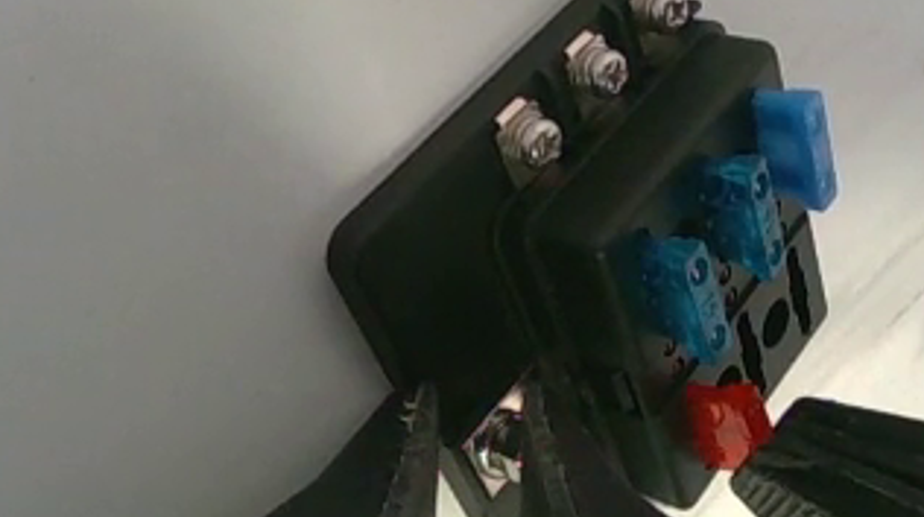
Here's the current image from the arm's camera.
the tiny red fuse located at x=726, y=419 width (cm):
1.1
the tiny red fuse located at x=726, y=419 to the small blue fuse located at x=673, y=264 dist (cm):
2.8
